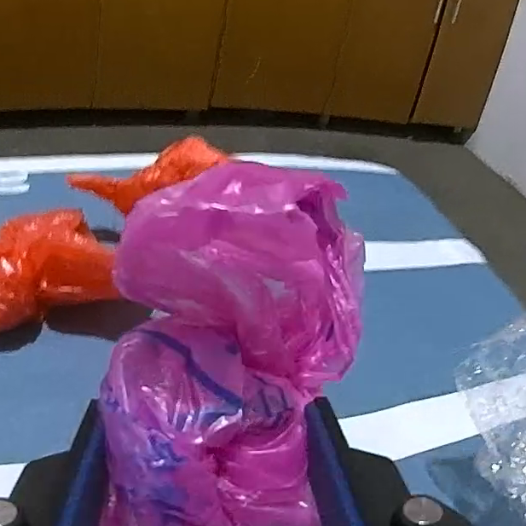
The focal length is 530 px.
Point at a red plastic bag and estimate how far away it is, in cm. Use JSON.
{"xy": [41, 263], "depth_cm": 23.4}
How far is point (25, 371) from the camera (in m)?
0.226
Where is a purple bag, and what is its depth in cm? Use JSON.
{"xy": [254, 270], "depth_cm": 11.1}
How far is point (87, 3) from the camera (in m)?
1.292
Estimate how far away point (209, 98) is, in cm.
159.5
